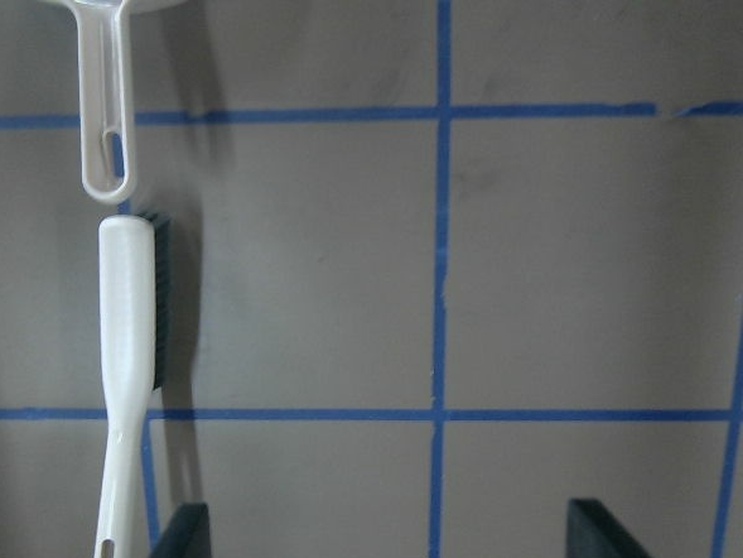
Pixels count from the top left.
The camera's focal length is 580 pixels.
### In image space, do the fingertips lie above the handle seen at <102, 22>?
No.

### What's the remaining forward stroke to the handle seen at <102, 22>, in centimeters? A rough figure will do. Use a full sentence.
Along the tool axis, the handle seen at <102, 22> sits beyond the tool tip by 23 centimeters.

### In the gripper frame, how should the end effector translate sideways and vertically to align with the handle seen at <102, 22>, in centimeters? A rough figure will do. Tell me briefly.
Shift 16 centimeters to the left and 21 centimeters up.

